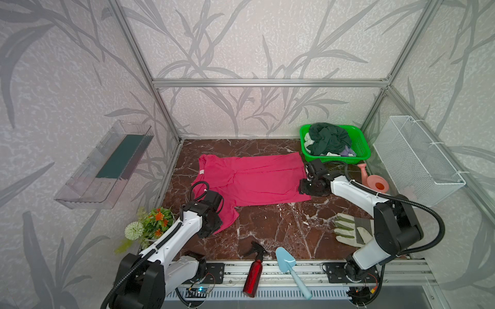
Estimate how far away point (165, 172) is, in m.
1.14
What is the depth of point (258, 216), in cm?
90.9
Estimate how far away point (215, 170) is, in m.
1.07
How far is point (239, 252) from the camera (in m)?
0.80
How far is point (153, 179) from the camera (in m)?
1.01
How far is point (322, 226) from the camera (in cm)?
87.8
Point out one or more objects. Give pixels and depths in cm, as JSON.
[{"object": "white garment in basket", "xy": [308, 141], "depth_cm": 118.6}, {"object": "dark green t-shirt", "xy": [328, 137], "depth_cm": 106.5}]
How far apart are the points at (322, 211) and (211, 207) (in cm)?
56.0
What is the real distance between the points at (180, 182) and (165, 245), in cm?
60.4
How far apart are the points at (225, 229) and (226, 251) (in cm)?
9.1
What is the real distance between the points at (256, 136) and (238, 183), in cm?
39.6
